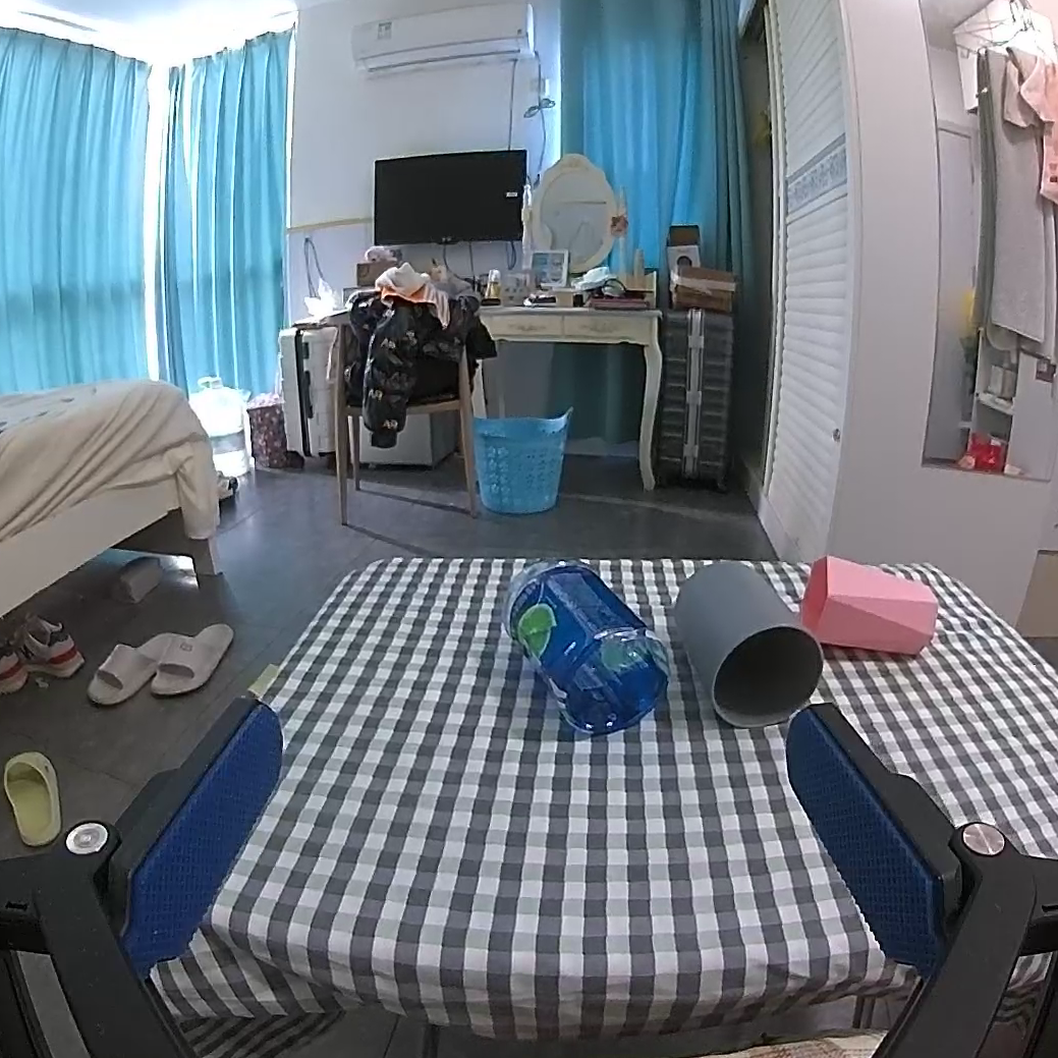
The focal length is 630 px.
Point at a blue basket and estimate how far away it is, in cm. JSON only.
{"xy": [517, 454], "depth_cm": 210.7}
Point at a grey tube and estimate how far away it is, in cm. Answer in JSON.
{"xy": [756, 661], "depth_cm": 37.2}
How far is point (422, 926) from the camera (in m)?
0.216
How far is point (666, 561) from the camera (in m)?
0.550
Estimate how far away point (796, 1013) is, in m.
0.206
